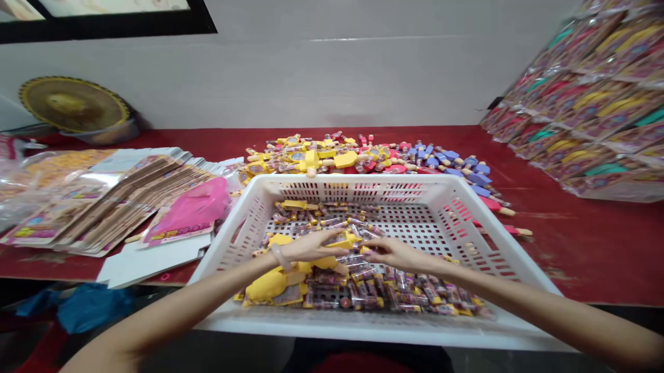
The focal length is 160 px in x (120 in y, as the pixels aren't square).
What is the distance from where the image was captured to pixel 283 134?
3.573ft

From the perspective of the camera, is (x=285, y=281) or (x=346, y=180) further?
(x=346, y=180)

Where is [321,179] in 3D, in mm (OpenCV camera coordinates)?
(-16, -29, 476)

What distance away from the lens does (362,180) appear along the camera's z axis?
49.1 cm

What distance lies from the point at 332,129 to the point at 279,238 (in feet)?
3.047

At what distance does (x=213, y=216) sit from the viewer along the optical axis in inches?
22.33

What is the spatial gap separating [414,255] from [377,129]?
102.8cm

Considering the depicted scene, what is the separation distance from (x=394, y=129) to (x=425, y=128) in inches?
7.72

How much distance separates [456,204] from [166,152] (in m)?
1.114

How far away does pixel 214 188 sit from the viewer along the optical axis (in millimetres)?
573

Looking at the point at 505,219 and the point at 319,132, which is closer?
the point at 505,219

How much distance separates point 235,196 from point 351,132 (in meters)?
0.843

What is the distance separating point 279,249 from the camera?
0.944ft

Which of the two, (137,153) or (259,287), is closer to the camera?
(259,287)

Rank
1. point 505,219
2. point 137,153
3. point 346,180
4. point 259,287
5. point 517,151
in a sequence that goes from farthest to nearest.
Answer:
point 517,151
point 137,153
point 505,219
point 346,180
point 259,287

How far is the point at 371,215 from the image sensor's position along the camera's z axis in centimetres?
56.4

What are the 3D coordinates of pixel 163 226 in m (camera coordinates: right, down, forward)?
(-0.554, 0.178, 0.553)

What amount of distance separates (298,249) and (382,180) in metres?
0.342

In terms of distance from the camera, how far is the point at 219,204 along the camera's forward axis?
585 millimetres

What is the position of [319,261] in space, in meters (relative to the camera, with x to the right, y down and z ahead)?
(-0.019, 0.254, 0.417)

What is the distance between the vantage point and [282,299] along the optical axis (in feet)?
1.165

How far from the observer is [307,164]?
0.471 metres

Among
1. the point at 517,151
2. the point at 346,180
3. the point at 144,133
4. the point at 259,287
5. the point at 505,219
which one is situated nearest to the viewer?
the point at 259,287
